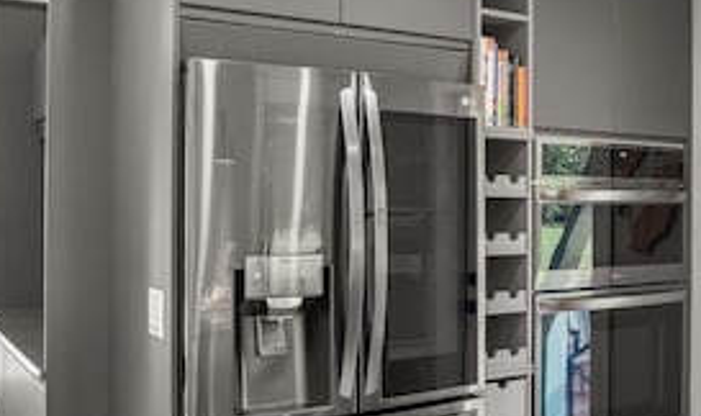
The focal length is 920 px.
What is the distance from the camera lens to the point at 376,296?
2497 mm

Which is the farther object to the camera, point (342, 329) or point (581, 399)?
point (581, 399)

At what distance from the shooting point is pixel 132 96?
275 centimetres

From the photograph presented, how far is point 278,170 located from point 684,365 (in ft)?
6.18

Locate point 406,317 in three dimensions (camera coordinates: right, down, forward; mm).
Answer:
(164, 313, 2620)

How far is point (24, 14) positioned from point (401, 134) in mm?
2426

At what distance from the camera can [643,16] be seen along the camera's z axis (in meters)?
3.35

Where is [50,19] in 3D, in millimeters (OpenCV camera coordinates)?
(-884, -554, 2943)

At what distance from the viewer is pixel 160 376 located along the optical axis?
2.47 m

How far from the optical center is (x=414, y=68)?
2805 millimetres

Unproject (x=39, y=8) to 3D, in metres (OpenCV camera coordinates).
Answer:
(-1.35, -0.87, 4.37)

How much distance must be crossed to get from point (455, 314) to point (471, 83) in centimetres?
74

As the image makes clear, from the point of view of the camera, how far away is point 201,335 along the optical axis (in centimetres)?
235

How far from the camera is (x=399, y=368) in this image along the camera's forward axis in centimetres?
260

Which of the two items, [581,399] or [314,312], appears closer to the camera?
[314,312]

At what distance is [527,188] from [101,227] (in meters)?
1.35

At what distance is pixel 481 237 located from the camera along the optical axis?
2.79 m

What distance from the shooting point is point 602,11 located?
3.24 meters

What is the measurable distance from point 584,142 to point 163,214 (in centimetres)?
150

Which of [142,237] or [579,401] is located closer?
[142,237]

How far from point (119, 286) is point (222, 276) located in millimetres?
591
